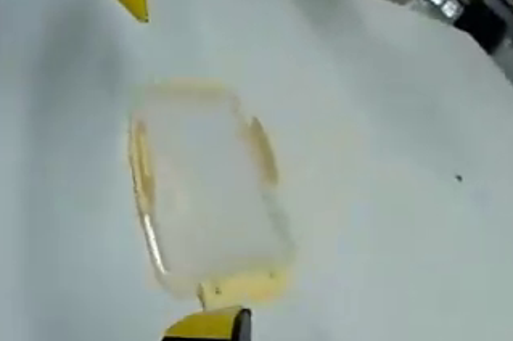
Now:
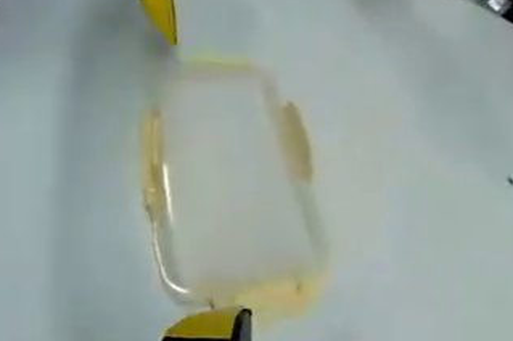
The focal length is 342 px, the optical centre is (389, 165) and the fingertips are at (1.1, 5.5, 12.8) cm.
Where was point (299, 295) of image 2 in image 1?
[273, 281]
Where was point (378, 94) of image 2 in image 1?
[333, 106]
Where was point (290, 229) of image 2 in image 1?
[261, 227]
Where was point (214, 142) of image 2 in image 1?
[191, 154]
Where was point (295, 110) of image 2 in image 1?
[258, 123]
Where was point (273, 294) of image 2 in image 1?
[250, 281]
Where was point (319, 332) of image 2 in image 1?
[293, 314]
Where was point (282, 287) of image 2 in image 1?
[257, 275]
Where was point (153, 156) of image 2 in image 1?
[144, 168]
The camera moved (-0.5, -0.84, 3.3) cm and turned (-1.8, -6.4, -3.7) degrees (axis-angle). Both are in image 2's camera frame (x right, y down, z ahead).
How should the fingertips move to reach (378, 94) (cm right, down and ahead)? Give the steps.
In image 1: (333, 106)
Lens distortion: small
Without the rotation = (333, 106) rotated by (1.8, 6.4, 3.7) degrees = (376, 93)
Disparity in x = 376 - 378 = -2 px, too small to triangulate
Depth by eye ≈ 34.3 cm
Right of the camera ≈ -1.1 cm
Down from the camera ≈ -7.3 cm
Offset = (right, down, depth) - fingertips = (-1.1, -7.3, 34.3) - (1.1, 5.5, 12.8) = (-2.2, -12.8, 21.5) cm
Would the fingertips close on that exact spot? no
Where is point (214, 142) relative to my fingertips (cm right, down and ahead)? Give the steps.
In image 1: (191, 154)
Lens distortion: too large to triangulate
Depth by eye ≈ 21.1 cm
Right of the camera ≈ -11.9 cm
Down from the camera ≈ -1.6 cm
Offset = (right, down, depth) - fingertips = (-11.9, -1.6, 21.1) - (1.1, 5.5, 12.8) = (-13.0, -7.1, 8.3) cm
Would the fingertips close on that exact spot? no
